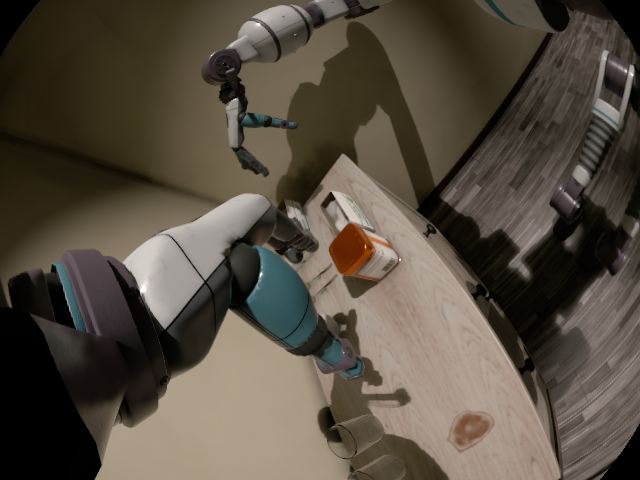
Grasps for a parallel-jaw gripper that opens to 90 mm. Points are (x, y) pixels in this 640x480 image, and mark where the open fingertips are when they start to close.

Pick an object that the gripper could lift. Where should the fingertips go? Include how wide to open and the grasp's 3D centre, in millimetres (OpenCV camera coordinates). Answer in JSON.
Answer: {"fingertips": [[354, 415], [368, 454]], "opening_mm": 90, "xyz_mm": [77, 366, 298]}

